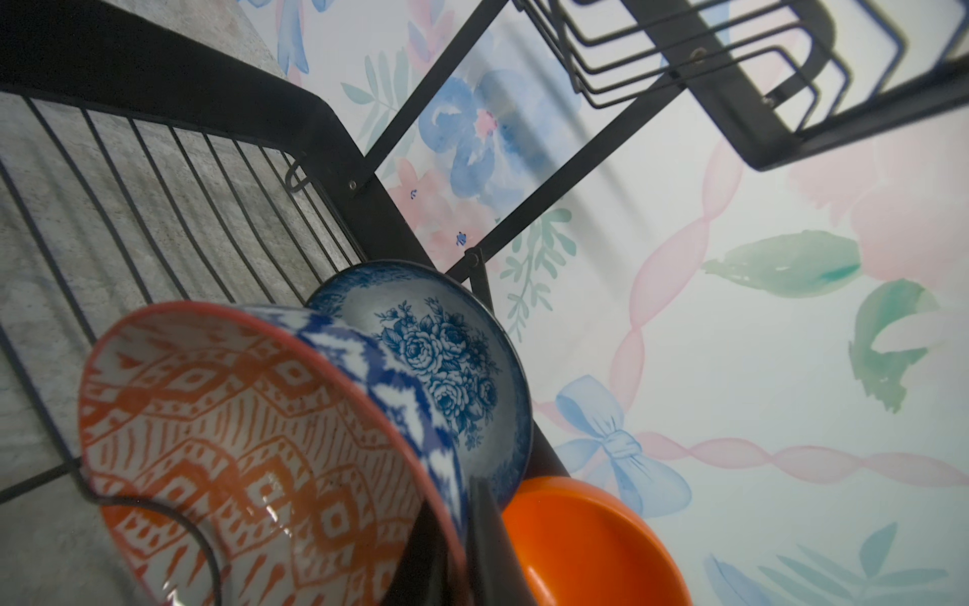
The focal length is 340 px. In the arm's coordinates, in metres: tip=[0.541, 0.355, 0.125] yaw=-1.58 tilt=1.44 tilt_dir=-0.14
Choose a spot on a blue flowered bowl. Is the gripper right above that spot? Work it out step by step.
Blue flowered bowl: pixel (395, 299)
Spot straight below the gripper: (323, 561)
Offset right in the picture ≈ -0.019 m (measured in the arm's xy plane; from this camera angle, the point appears right of the landing spot)
Offset up in the picture ≈ 0.089 m
Picture right, in the arm's axes = (cos(yaw), sin(yaw)) = (cos(-1.58), sin(-1.58)) = (-0.009, -1.000)
Picture up, in the arm's axes = (-sin(yaw), cos(yaw)) = (1.000, -0.009)
Move = offset right · picture right + offset up · picture up = -0.019 · (-0.009, -1.000) + 0.089 · (1.000, -0.009) = (0.089, 0.018) m
Target = tip + move = (0.541, 0.355) + (0.089, 0.018) = (0.630, 0.373) m
Length of the move = √(0.089² + 0.018²) = 0.091 m
Lined up (within 0.02 m)? 0.091 ≥ 0.02, so no
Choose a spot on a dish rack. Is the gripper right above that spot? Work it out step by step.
Dish rack: pixel (99, 74)
Spot straight below the gripper: (323, 561)
Offset right in the picture ≈ -0.169 m
Offset up in the picture ≈ 0.137 m
Picture right, in the arm's axes = (cos(yaw), sin(yaw)) = (cos(-1.58), sin(-1.58)) = (-0.009, -1.000)
Picture up, in the arm's axes = (-sin(yaw), cos(yaw)) = (1.000, -0.009)
Move = offset right · picture right + offset up · picture up = -0.169 · (-0.009, -1.000) + 0.137 · (1.000, -0.009) = (0.139, 0.168) m
Target = tip + move = (0.541, 0.355) + (0.139, 0.168) = (0.680, 0.523) m
Length of the move = √(0.139² + 0.168²) = 0.218 m
Lined up (within 0.02 m)? 0.218 ≥ 0.02, so no
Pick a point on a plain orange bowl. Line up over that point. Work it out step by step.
Plain orange bowl: pixel (593, 556)
Spot straight below the gripper: (323, 561)
Offset right in the picture ≈ 0.139 m
Offset up in the picture ≈ 0.023 m
Picture right, in the arm's axes = (cos(yaw), sin(yaw)) = (cos(-1.58), sin(-1.58)) = (-0.009, -1.000)
Picture up, in the arm's axes = (-sin(yaw), cos(yaw)) = (1.000, -0.009)
Move = offset right · picture right + offset up · picture up = 0.139 · (-0.009, -1.000) + 0.023 · (1.000, -0.009) = (0.022, -0.139) m
Target = tip + move = (0.541, 0.355) + (0.022, -0.139) = (0.563, 0.216) m
Length of the move = √(0.022² + (-0.139)²) = 0.141 m
Lined up before the move (within 0.02 m)? 0.141 ≥ 0.02, so no
